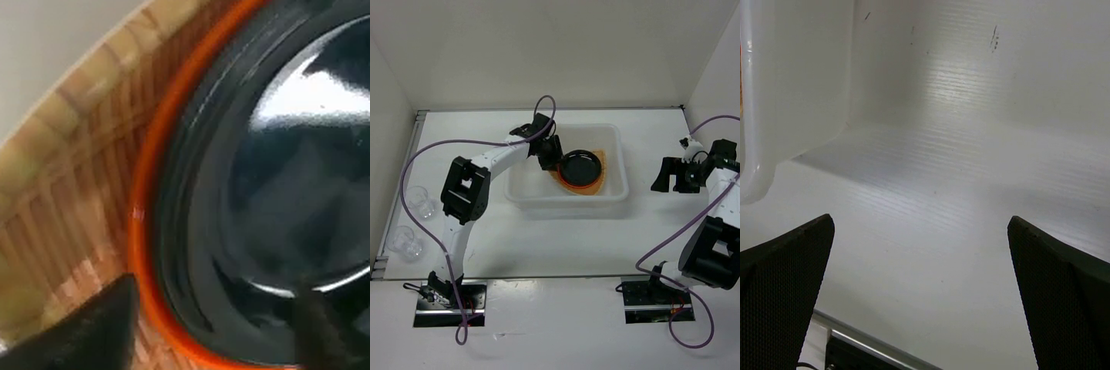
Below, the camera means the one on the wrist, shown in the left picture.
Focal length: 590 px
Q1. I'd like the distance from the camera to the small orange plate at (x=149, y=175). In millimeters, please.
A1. 149 millimeters from the camera.

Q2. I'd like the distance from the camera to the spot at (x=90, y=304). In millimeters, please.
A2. 121 millimeters from the camera.

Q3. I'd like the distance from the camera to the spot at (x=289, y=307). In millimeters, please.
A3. 195 millimeters from the camera.

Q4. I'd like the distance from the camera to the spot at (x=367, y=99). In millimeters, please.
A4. 170 millimeters from the camera.

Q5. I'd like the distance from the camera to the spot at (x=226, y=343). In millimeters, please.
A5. 186 millimeters from the camera.

